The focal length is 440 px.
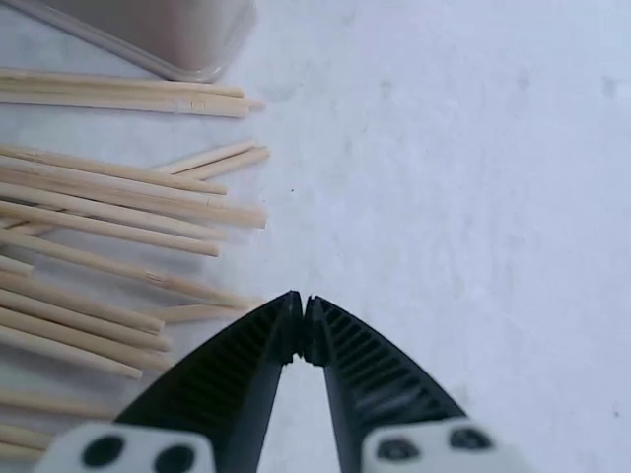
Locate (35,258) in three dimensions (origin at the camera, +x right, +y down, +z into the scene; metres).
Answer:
(-0.110, 0.008, 0.169)

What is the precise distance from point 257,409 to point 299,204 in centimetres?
12.2

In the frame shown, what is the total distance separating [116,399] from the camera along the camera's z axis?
0.526 ft

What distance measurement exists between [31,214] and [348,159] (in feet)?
0.452

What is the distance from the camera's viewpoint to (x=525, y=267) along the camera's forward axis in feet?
0.748

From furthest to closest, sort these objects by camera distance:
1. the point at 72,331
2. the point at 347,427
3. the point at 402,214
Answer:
the point at 402,214 → the point at 72,331 → the point at 347,427

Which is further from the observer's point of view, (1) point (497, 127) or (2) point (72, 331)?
(1) point (497, 127)

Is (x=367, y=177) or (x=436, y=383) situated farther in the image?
(x=367, y=177)

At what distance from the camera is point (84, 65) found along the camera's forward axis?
20.2cm

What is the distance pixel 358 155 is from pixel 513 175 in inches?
3.56

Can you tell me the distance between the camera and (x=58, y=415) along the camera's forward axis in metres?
0.154

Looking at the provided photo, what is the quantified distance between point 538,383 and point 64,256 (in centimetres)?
21.0

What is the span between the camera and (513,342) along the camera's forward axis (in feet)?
0.692

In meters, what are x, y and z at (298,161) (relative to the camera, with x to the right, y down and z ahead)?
(-0.014, -0.037, 0.215)

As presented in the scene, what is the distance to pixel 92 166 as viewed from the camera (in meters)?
0.180

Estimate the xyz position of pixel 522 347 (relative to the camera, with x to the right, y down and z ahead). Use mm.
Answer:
(93, 52, 211)

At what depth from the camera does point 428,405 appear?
8.7 cm

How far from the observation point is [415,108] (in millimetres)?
248

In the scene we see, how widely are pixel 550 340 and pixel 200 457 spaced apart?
0.195 metres

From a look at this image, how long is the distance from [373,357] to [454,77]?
0.212 meters

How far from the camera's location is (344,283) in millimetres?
200

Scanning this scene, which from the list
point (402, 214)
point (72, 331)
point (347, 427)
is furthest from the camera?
point (402, 214)

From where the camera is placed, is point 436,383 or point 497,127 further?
point 497,127
